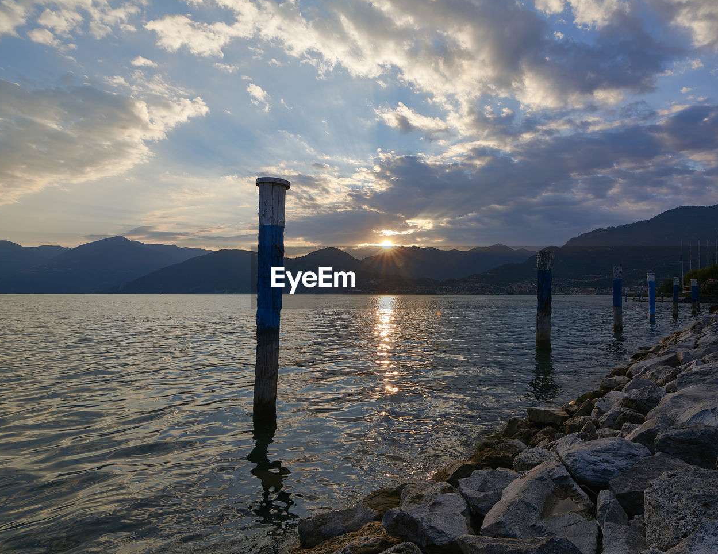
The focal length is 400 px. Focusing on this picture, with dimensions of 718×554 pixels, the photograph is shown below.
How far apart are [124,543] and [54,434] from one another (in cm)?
508

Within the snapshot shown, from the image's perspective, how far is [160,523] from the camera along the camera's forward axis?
5.01 metres

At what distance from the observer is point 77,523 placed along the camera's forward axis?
16.4ft

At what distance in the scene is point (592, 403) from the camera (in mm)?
8129

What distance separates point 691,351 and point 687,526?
9.77 meters

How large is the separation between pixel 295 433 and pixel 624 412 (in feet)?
19.7

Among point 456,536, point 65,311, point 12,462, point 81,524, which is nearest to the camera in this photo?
point 456,536

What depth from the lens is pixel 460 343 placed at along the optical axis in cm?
2253

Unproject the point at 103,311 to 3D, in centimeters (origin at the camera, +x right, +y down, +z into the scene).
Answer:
(-3906, 530, 6069)

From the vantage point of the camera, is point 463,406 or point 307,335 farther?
point 307,335

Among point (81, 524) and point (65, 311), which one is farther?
point (65, 311)

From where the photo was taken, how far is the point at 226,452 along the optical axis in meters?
7.28

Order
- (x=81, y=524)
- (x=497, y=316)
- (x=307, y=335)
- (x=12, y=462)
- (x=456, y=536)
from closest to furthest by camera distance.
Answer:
(x=456, y=536) → (x=81, y=524) → (x=12, y=462) → (x=307, y=335) → (x=497, y=316)

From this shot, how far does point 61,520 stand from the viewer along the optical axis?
5.08 m

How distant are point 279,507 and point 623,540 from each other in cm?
409

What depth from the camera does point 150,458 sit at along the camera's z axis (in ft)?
22.9

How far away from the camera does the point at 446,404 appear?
10328 mm

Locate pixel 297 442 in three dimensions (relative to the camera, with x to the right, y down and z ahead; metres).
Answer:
(-1.22, 3.29, 7.86)

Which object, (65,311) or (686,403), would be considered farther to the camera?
(65,311)

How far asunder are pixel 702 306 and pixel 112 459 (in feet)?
250

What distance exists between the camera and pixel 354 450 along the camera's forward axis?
739 cm

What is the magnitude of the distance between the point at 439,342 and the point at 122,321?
33.1 m

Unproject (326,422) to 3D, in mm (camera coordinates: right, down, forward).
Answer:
(-747, 3316, 9023)
